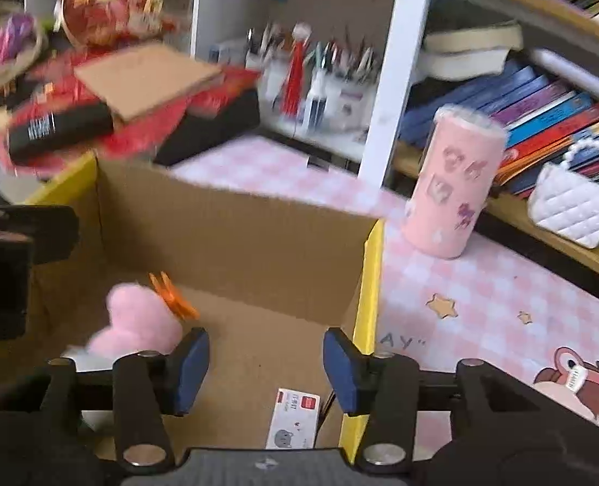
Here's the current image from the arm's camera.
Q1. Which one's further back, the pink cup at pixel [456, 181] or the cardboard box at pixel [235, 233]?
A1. the pink cup

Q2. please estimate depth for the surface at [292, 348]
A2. ~32.8 centimeters

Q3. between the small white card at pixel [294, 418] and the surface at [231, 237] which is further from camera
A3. the surface at [231, 237]

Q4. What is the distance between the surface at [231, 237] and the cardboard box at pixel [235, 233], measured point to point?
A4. ~0.6 centimeters

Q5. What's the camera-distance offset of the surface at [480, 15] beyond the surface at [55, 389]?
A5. ~42.5 centimeters

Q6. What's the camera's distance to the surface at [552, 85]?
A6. ~46.2 centimeters

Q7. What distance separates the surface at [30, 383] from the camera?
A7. ~7.1 centimeters

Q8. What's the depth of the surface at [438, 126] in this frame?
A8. ~40.1 centimeters

